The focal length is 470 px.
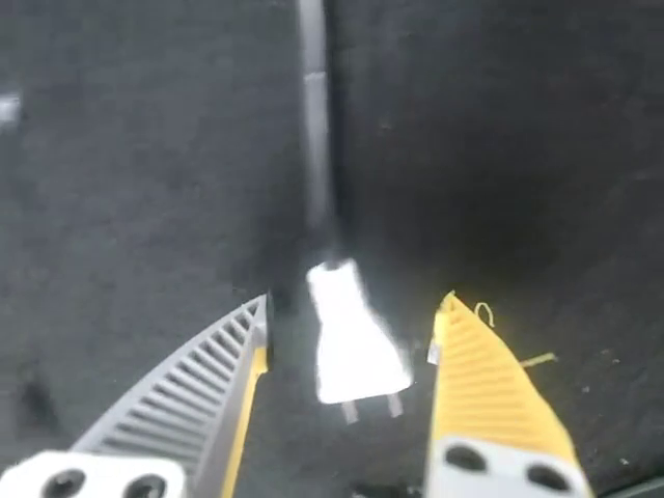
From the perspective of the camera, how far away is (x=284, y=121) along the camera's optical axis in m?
0.113

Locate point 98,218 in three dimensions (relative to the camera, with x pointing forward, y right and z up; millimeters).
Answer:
(123, -57, 6)

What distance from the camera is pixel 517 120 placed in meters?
0.113

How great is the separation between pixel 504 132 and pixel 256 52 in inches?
2.42

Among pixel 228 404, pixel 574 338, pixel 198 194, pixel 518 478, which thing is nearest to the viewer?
pixel 518 478

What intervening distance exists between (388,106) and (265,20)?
3.4 centimetres

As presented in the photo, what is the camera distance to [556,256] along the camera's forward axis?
0.129 metres

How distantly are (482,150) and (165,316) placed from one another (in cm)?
9.7

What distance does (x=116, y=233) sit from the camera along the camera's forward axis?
0.125m

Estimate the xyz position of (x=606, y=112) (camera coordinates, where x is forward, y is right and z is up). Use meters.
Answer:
(0.112, 0.068, 0.031)

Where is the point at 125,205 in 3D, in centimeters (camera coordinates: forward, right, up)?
(12.1, -5.0, 0.9)

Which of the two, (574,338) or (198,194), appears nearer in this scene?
(198,194)

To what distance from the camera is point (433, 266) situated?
0.426 feet

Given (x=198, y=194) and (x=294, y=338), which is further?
(x=294, y=338)

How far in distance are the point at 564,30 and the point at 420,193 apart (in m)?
0.047

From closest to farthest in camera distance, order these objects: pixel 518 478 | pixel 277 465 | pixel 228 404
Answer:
pixel 518 478
pixel 228 404
pixel 277 465

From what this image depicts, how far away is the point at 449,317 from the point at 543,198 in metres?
0.039

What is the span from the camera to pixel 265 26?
0.104m

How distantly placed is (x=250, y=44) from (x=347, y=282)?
0.065 m

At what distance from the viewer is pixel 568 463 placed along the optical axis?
74 millimetres

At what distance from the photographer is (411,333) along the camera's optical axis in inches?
5.51

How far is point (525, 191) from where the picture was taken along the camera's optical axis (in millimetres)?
121

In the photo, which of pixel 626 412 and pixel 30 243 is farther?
pixel 626 412
